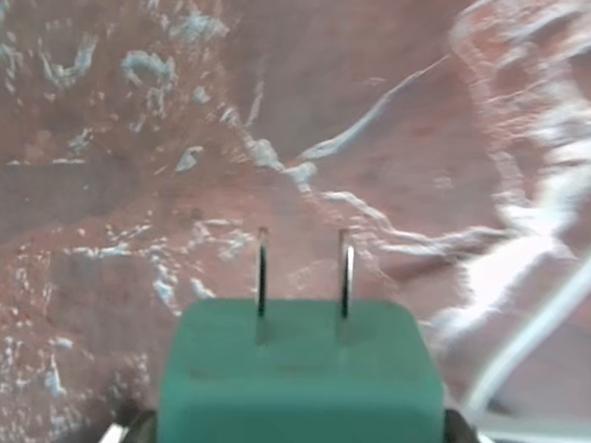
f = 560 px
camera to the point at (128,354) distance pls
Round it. 19 cm
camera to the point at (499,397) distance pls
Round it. 20 cm
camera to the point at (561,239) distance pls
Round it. 20 cm
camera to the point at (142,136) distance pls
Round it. 18 cm
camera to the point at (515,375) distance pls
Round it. 20 cm
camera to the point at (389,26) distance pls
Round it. 18 cm
